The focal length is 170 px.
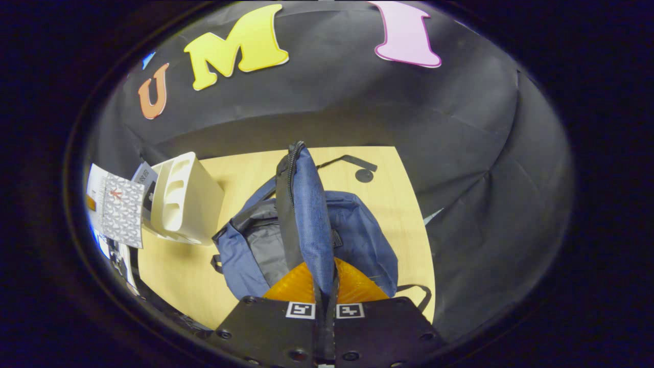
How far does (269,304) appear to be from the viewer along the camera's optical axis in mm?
67

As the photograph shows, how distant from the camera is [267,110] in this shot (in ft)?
1.330

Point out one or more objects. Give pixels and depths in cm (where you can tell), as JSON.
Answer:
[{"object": "blue schoolbag", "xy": [358, 240], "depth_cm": 34.9}, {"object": "table", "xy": [403, 204], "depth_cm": 43.3}, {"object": "patterned book", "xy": [120, 210]}, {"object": "bookshelf", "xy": [186, 199], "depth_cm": 31.0}]

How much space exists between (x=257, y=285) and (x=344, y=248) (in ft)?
0.759

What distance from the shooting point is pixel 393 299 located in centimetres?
6.9

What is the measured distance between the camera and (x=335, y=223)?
37.8 cm

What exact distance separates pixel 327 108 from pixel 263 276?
518 mm

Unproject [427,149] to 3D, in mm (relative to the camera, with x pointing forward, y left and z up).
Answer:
(495, -374, 204)

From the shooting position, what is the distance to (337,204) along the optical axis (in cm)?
39.5

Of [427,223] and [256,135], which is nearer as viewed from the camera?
[256,135]

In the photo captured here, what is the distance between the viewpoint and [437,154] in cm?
49.4

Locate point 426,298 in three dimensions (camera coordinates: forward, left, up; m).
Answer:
(0.276, -0.247, -0.267)

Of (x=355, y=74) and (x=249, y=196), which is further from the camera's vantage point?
(x=249, y=196)

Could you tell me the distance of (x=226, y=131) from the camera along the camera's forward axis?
469 millimetres

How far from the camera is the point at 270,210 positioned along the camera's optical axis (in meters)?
0.393

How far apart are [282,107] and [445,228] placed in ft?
3.170

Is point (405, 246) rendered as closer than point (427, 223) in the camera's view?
Yes

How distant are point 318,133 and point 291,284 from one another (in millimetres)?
507
